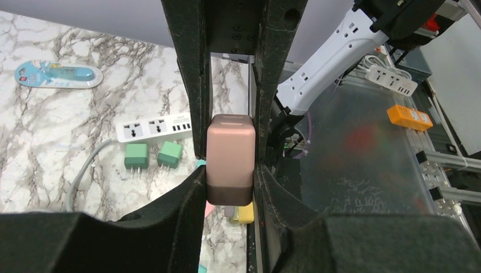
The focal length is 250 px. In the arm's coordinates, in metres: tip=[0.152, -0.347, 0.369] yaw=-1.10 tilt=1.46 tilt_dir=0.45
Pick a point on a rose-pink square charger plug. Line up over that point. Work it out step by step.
Rose-pink square charger plug: pixel (230, 154)
Spot straight below the gripper: (230, 170)
Gap right in the picture: about -0.004 m
Gap up in the picture: about -0.001 m
Picture right, in the arm's axes = (cos(yaw), sin(yaw)) = (cos(-1.10), sin(-1.10)) = (0.454, -0.891)
Picture up, in the arm's axes = (-sin(yaw), cos(yaw)) = (0.891, 0.454)
Move = gap right * picture right + gap up * picture up = -0.004 * (0.454, -0.891) + (-0.001) * (0.891, 0.454) = (-0.003, 0.003) m
Goal = tip + move = (0.152, -0.347) + (-0.003, 0.003) = (0.149, -0.344) m
Length of the move = sqrt((-0.003)^2 + 0.003^2) = 0.004 m
Lined up to begin with (within 0.02 m)? 0.004 < 0.02, so yes
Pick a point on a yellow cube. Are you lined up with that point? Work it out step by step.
Yellow cube: pixel (245, 214)
Spot straight below the gripper: (230, 170)
Gap right in the picture: about 0.095 m
Gap up in the picture: about 0.075 m, after correcting for the viewing angle (in raw pixels, the point is below the landing spot)
Picture right, in the arm's axes = (cos(yaw), sin(yaw)) = (cos(-1.10), sin(-1.10)) = (0.454, -0.891)
Picture up, in the arm's axes = (-sin(yaw), cos(yaw)) = (0.891, 0.454)
Move = gap right * picture right + gap up * picture up = 0.095 * (0.454, -0.891) + 0.075 * (0.891, 0.454) = (0.110, -0.051) m
Goal = tip + move = (0.152, -0.347) + (0.110, -0.051) = (0.262, -0.398) m
Length of the move = sqrt(0.110^2 + (-0.051)^2) = 0.121 m
Lined up (within 0.02 m)? 0.121 >= 0.02, so no
